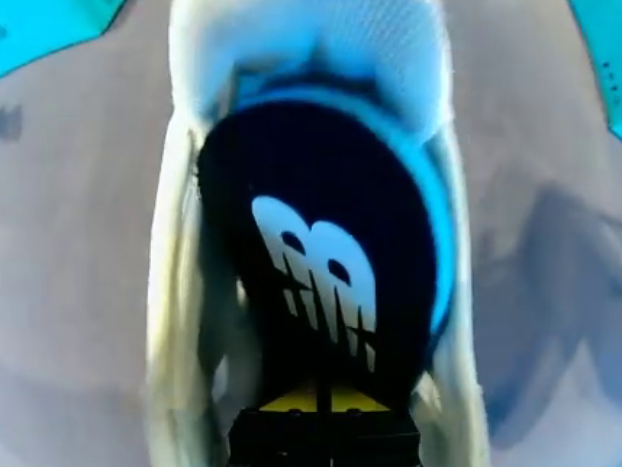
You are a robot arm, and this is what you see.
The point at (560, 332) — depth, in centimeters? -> approx. 14.7 cm
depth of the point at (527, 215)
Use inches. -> approx. 5.9 in
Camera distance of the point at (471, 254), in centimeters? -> approx. 14.8 cm
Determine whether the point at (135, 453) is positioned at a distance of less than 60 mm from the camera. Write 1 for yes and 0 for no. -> 0
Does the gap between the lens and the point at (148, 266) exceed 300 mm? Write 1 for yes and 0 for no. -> 0
